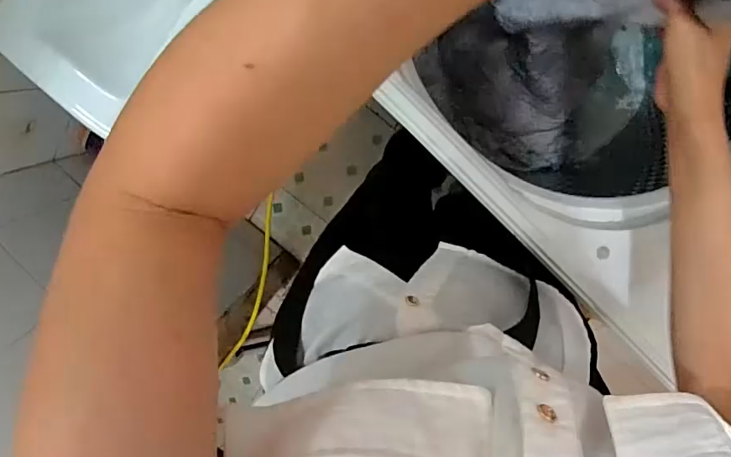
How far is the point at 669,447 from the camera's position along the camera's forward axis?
18.9 centimetres

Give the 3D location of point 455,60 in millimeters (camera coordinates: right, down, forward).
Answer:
(134, -280, 814)

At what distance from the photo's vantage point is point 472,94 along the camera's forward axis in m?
0.825

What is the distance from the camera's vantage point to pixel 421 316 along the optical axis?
367mm

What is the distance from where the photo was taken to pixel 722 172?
29.9 cm

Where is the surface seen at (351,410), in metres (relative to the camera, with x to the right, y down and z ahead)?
(-0.007, 0.067, 0.184)

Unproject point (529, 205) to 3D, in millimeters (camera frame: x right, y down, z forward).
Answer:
(151, -24, 466)

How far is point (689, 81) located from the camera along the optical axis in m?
0.303

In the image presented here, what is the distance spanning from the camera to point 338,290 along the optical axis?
0.427m

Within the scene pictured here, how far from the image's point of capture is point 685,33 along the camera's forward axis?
0.960 ft

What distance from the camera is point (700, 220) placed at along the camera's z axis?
308 millimetres

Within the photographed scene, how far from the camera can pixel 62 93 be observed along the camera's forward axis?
547 mm
